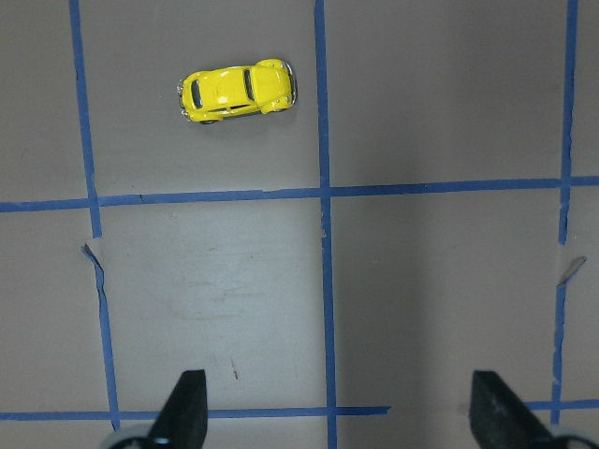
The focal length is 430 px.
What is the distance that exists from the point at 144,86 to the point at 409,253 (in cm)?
31.4

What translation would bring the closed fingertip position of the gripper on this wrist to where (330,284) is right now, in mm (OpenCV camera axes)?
(17, 5, 290)

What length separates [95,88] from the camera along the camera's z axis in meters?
0.429

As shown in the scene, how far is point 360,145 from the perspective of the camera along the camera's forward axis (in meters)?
0.430

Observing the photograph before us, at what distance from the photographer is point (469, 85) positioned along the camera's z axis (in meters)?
0.419

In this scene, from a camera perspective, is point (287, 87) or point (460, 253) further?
point (460, 253)

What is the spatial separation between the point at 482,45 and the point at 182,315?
40.4 cm

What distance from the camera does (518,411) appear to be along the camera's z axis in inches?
4.63

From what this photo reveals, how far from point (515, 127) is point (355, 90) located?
161mm

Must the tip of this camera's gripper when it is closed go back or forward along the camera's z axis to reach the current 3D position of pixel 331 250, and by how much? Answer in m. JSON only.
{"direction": "forward", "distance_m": 0.285}

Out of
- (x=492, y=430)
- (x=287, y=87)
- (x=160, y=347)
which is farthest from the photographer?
(x=160, y=347)

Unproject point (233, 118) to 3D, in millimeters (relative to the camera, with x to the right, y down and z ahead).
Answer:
(-69, -105, 429)

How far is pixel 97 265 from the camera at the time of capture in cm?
45.4

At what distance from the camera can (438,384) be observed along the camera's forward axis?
462mm

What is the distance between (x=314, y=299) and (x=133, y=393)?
0.225 meters

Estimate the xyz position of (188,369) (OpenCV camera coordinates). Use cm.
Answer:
(-12.7, 16.1, 47.6)

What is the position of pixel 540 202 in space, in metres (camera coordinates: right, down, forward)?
(0.237, -0.021, 0.433)

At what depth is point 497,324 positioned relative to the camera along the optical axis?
45.1cm

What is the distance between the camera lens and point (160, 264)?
452 millimetres

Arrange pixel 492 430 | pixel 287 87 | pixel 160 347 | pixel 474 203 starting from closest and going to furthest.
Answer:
pixel 492 430, pixel 287 87, pixel 474 203, pixel 160 347

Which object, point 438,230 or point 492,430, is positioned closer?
point 492,430

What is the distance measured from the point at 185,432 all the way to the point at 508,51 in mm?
434

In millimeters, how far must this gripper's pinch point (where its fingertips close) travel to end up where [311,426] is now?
351

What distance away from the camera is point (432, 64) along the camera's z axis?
1.369 feet

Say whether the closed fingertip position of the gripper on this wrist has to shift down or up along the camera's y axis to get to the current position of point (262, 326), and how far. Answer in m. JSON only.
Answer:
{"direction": "down", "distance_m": 0.051}

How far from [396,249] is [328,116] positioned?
151 mm

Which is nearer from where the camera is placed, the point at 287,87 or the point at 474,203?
the point at 287,87
